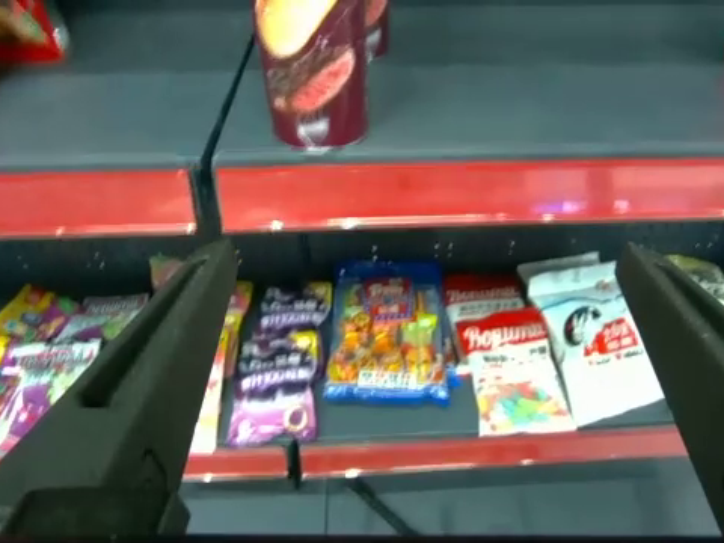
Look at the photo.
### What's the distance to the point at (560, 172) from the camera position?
about 31.7 centimeters

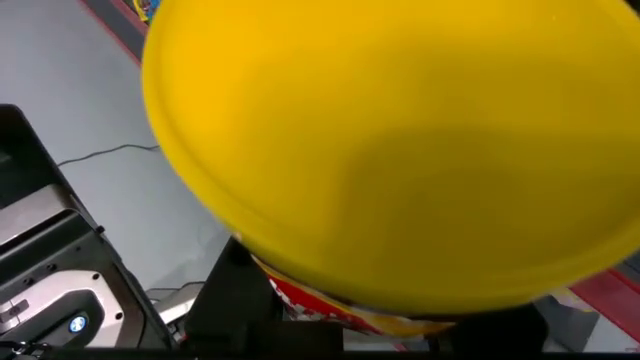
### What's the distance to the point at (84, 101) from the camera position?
about 163.0 centimeters

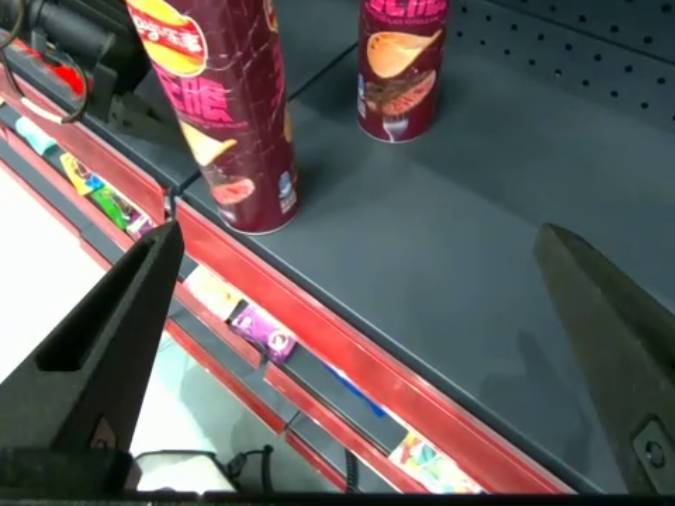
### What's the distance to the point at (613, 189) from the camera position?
about 35.7 centimeters

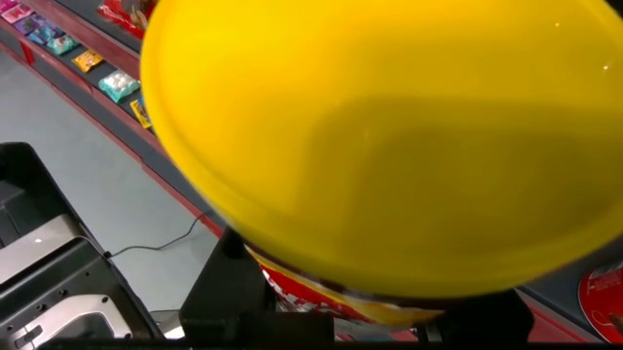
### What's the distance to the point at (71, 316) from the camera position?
about 39.6 centimeters

